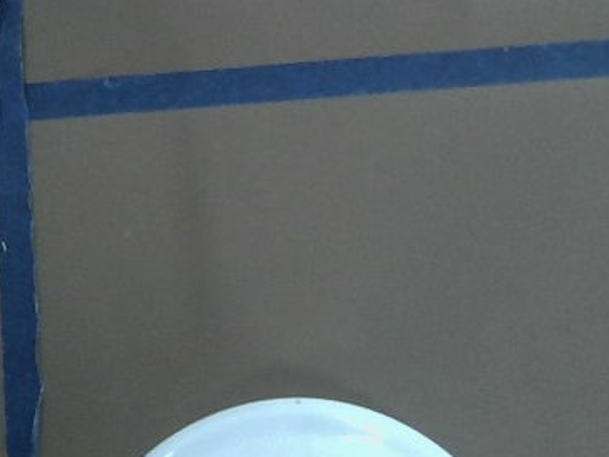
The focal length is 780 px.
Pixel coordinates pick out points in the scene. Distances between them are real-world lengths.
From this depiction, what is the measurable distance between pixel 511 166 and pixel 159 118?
0.296 ft

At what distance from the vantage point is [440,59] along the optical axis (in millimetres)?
204

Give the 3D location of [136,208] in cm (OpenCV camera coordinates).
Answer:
(-4.3, -0.5, 19.5)

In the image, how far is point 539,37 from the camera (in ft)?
0.68

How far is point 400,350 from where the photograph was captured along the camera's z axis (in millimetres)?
197

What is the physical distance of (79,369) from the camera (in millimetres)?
190

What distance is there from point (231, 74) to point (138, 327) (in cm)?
6.9

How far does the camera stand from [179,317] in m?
0.19

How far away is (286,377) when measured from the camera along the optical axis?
19.4 centimetres

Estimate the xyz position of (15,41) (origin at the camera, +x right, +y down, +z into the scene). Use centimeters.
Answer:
(-7.4, -4.8, 19.5)

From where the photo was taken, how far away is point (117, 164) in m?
0.20

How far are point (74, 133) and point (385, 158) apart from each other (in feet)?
0.26

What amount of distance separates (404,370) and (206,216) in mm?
63

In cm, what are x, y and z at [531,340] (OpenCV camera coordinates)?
(5.6, 2.8, 20.0)

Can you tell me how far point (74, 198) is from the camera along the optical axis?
0.636ft

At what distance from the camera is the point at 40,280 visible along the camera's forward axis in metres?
0.19

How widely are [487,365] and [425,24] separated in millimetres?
88

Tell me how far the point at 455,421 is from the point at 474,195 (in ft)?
0.19
